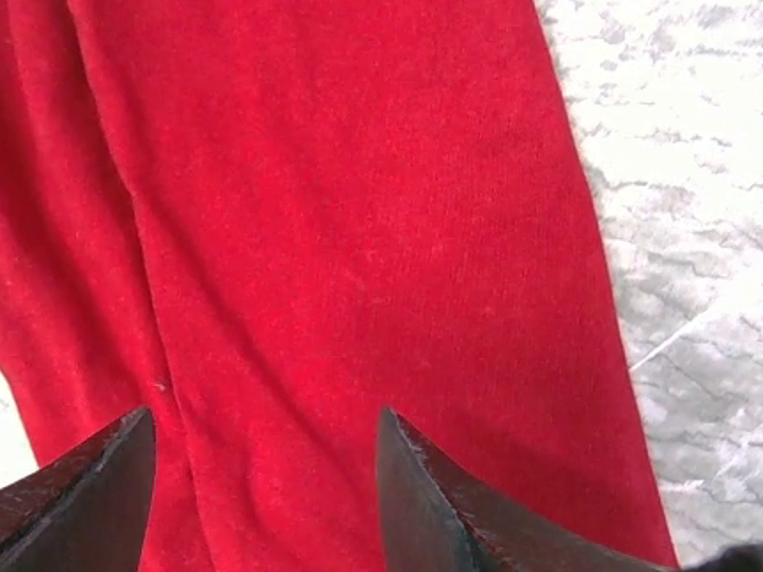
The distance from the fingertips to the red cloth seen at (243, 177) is 0.092 meters.
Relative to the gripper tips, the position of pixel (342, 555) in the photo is lower.
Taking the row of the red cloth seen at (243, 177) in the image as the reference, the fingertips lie below it.
